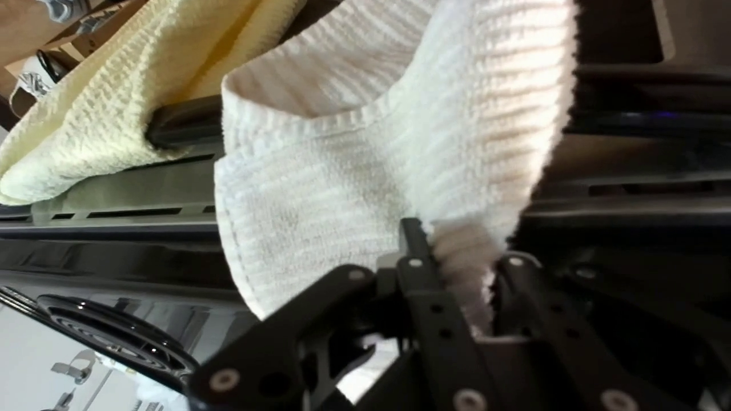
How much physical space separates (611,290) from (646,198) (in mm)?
72

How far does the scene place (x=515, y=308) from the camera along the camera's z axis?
0.108 metres

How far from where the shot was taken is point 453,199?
0.465 ft

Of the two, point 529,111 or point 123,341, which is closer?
point 529,111

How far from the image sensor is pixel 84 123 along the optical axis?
0.307 metres

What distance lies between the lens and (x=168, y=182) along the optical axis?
343 millimetres

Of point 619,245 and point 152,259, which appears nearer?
point 619,245

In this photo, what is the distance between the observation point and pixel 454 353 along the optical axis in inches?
3.22

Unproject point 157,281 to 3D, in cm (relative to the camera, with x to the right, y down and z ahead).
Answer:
(-15.2, 5.4, 30.2)

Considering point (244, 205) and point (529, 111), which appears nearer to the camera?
point (529, 111)

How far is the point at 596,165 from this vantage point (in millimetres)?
182

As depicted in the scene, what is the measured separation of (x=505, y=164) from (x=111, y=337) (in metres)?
0.472

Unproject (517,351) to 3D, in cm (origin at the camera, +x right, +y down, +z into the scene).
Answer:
(3.3, 3.2, 9.3)

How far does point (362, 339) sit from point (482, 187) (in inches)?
2.39

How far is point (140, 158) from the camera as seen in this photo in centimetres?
28.0

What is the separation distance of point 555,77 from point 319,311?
101 mm

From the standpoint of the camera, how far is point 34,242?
1.319 ft
